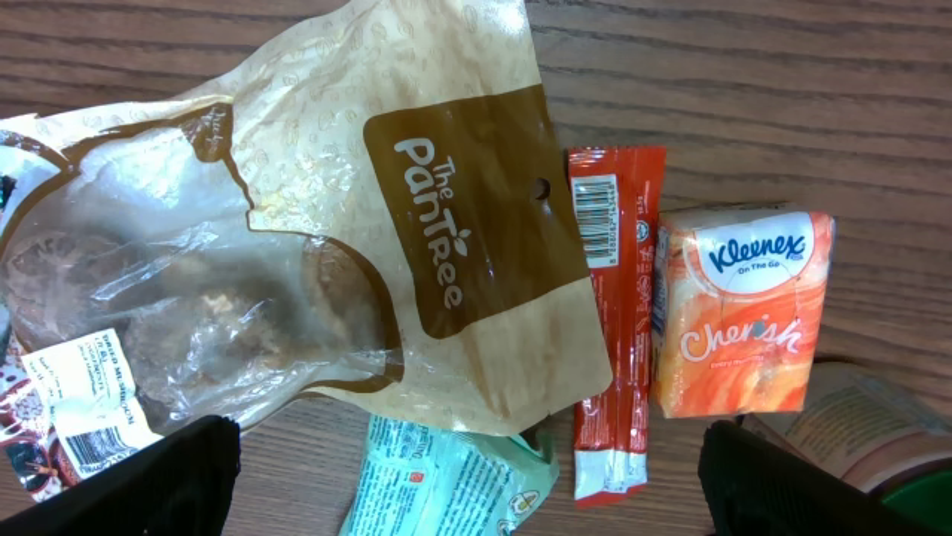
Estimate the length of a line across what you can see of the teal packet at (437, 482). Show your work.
Physical size ≈ 7.5 cm
Edge pixels: (360, 475), (549, 494)
Apparent size = √((549 - 360)² + (494 - 475)²) = 190 px
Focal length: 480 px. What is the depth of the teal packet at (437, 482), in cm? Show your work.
Depth = focal length · physical size / apparent size = 480 · 7.5 / 190 = 18.9 cm
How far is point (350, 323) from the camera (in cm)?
15.9
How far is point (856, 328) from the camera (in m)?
0.19
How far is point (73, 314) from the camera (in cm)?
15.8
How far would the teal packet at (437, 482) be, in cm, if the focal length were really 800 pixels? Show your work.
Depth = focal length · physical size / apparent size = 800 · 7.5 / 190 = 31.6 cm
